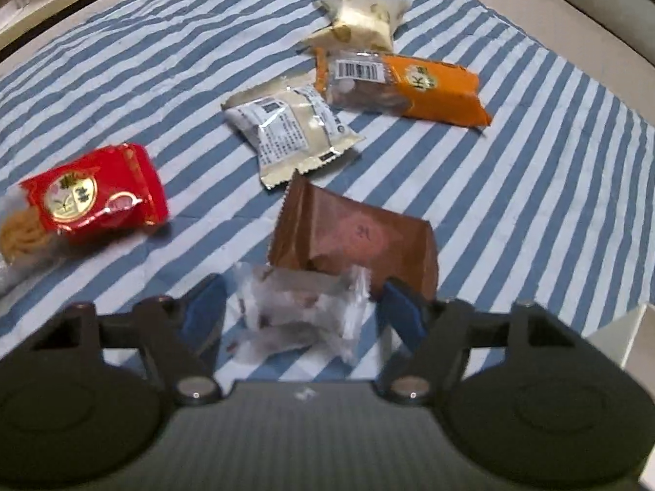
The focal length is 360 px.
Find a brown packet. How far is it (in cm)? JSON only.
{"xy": [324, 231], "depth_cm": 17.5}
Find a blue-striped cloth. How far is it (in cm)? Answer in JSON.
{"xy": [565, 207], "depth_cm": 20.6}
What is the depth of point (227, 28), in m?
0.27
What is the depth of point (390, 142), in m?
0.23
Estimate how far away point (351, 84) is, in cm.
22.8
